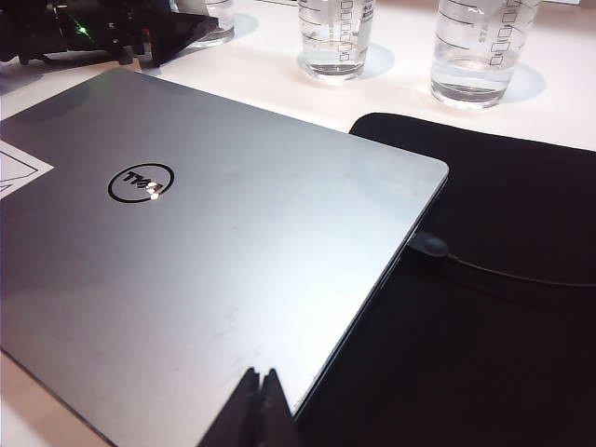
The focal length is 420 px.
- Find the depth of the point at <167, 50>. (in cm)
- Approx. 45.2 cm.
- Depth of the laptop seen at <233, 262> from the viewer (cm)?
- Approx. 21.7 cm.
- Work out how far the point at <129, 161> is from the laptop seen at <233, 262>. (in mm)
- Approx. 120 mm.
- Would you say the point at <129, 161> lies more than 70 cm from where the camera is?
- No.
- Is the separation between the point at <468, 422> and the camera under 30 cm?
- Yes.
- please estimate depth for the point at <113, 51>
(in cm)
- Approx. 43.8 cm.
